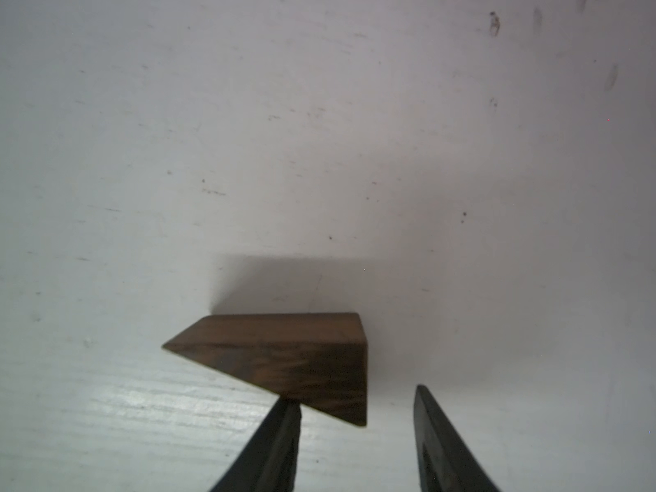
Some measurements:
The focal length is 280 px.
Prompt: Guess how far the surface at 90,313 is from the lens.
A) 11.0 cm B) 7.8 cm
Response: A

Prompt: What's the depth to the brown wedge at pixel 295,358?
A) 8.3 cm B) 3.8 cm
Response: A

Prompt: Looking at this photo, what's the depth of the surface at 508,359?
A) 18.2 cm B) 11.5 cm C) 28.9 cm D) 7.2 cm
Response: B

Prompt: Depth estimate for the surface at 47,325, please.
A) 7.2 cm B) 4.6 cm C) 11.1 cm D) 3.0 cm
Response: C

Prompt: Estimate how far the brown wedge at pixel 295,358 lies from the surface at 167,32 in the physical scene.
A) 6.9 cm B) 11.6 cm
Response: B

Prompt: In the actual world, the surface at 625,349 is how far from the surface at 278,459?
A) 29.2 cm B) 4.1 cm C) 7.9 cm D) 15.2 cm
Response: D

Prompt: Estimate the camera's range to the surface at 625,349.
A) 7.2 cm B) 11.4 cm C) 28.5 cm D) 18.0 cm
Response: B

Prompt: From this vantage point, how far off is the surface at 167,32?
A) 16.0 cm B) 10.5 cm
Response: B

